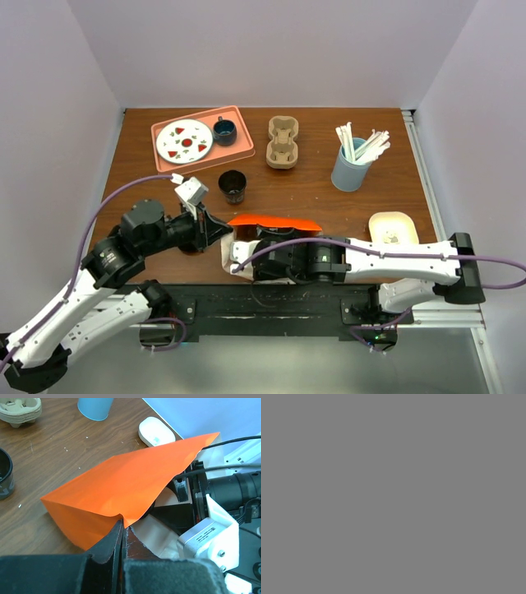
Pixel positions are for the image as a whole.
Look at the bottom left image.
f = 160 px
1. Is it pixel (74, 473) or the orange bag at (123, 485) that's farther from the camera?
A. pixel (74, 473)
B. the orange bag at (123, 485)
A
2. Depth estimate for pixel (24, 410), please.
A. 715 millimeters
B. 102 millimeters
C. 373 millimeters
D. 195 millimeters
C
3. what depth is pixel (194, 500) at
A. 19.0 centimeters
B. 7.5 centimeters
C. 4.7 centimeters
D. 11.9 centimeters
A
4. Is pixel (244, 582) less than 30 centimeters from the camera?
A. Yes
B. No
A
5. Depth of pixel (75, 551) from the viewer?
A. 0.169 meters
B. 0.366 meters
B
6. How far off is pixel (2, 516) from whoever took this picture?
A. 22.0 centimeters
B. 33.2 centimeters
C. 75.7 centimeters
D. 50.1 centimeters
B
